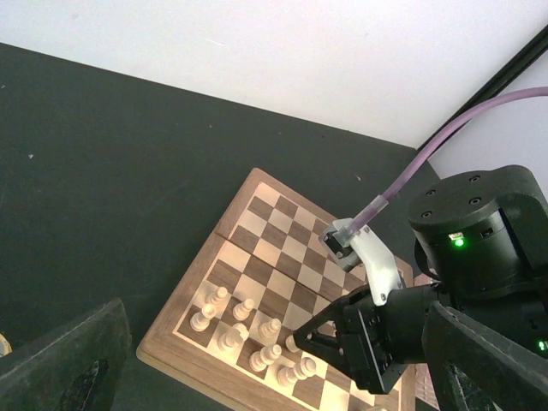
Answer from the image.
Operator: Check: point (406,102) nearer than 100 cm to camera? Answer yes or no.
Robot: yes
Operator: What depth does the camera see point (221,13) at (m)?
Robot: about 0.511 m
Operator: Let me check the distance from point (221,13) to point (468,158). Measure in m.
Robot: about 0.681 m
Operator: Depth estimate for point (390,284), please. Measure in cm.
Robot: about 26.5 cm
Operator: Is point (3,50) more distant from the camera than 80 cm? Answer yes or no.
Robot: no
